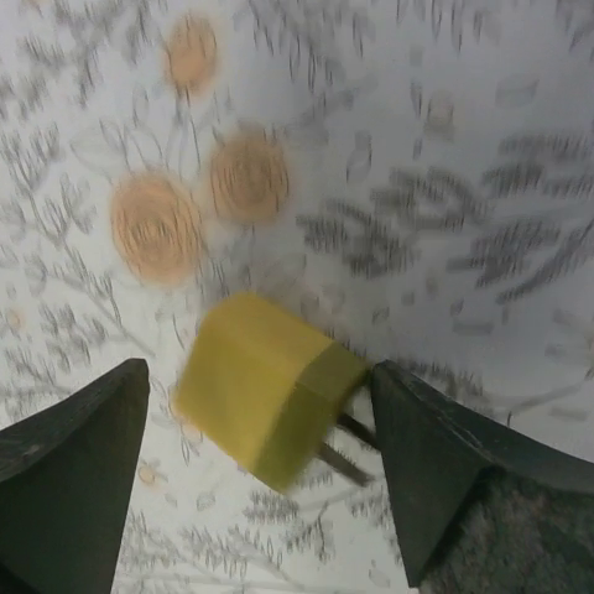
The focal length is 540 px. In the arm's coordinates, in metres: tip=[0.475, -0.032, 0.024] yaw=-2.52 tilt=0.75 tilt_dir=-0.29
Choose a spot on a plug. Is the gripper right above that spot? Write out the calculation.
Plug: at (265, 384)
Going straight down, the gripper lands at: (259, 368)
Gap right in the picture ≈ 0.006 m
Gap up in the picture ≈ 0.000 m
Picture right, in the arm's axes = (cos(yaw), sin(yaw)) = (cos(-2.52), sin(-2.52)) = (-0.813, -0.582)
Picture up, in the arm's axes = (-sin(yaw), cos(yaw)) = (0.582, -0.813)
Move = gap right × picture right + gap up × picture up = 0.006 × (-0.813, -0.582) + 0.000 × (0.582, -0.813) = (-0.005, -0.003) m
New position = tip + move = (0.475, -0.032) + (-0.005, -0.003) = (0.470, -0.035) m
Distance to move = √((-0.005)² + (-0.003)²) = 0.006 m
Lined up (within 0.02 m)? 0.006 < 0.02, so yes
